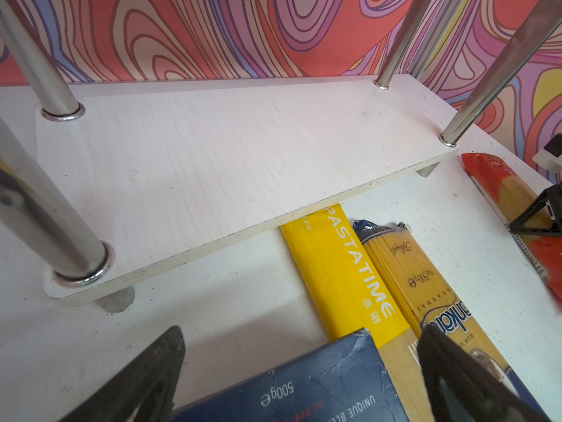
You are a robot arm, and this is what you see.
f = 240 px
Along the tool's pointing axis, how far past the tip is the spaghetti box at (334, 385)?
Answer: Approximately 19 millimeters.
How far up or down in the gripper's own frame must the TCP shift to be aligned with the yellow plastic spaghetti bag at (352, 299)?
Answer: It's 85 millimeters down.
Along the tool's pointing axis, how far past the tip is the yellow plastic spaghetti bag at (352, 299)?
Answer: Approximately 100 millimeters.
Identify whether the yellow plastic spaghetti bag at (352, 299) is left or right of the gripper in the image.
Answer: Pretty sure it's right.
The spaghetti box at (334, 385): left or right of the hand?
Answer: That's right.
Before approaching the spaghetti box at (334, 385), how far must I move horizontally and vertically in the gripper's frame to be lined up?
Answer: Move 21 millimeters right and 63 millimeters down.
